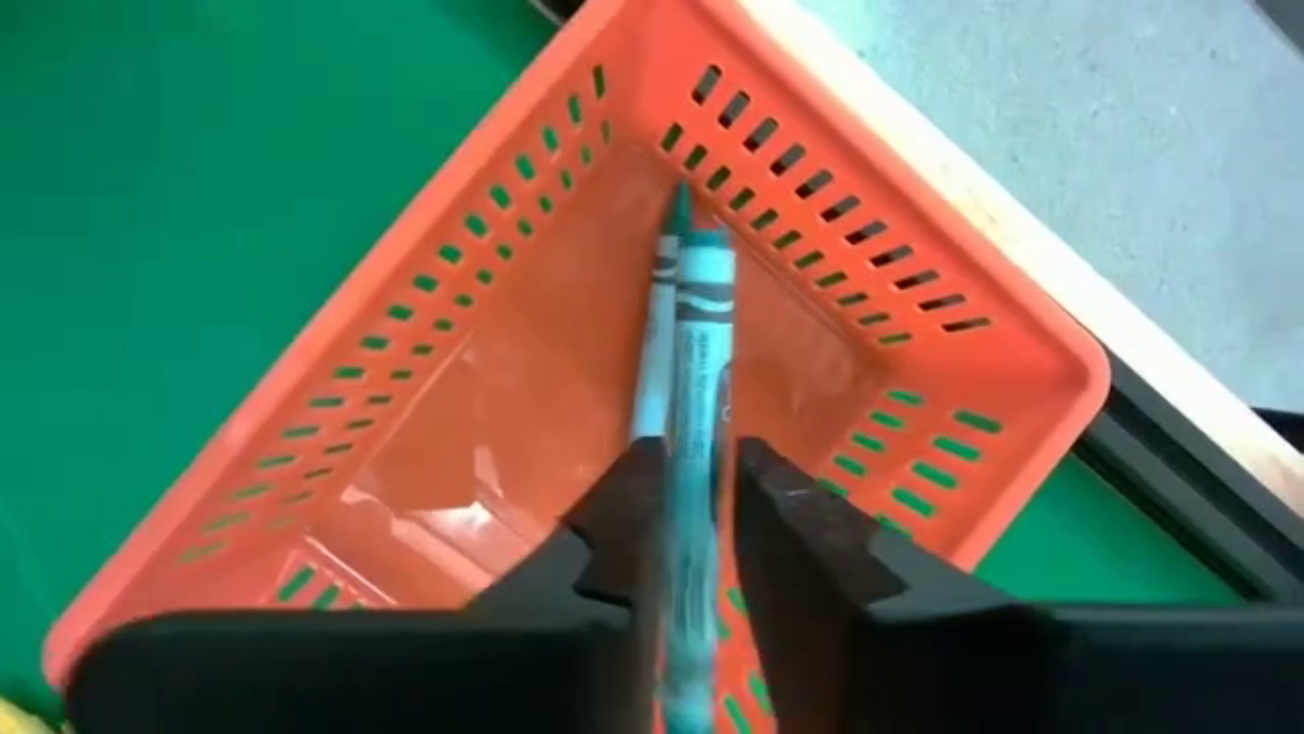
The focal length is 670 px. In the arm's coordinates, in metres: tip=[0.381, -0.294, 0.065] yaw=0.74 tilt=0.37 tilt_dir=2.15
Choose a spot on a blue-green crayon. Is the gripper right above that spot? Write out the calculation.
Blue-green crayon: at (689, 325)
Spot straight below the gripper: (711, 473)
Offset right in the image ≈ -0.005 m
Offset up in the image ≈ 0.024 m
Image right, in the arm's axes = (cos(yaw), sin(yaw)) = (cos(0.74), sin(0.74)) = (0.738, 0.674)
Image up, in the arm's axes = (-sin(yaw), cos(yaw)) = (-0.674, 0.738)
Move = offset right × image right + offset up × image up = -0.005 × (0.738, 0.674) + 0.024 × (-0.674, 0.738) = (-0.020, 0.014) m
Goal = tip + move = (0.381, -0.294) + (-0.020, 0.014) = (0.361, -0.280) m
Length of the move = √((-0.020)² + 0.014²) = 0.024 m
Lined up (within 0.02 m)? 0.024 ≥ 0.02, so no
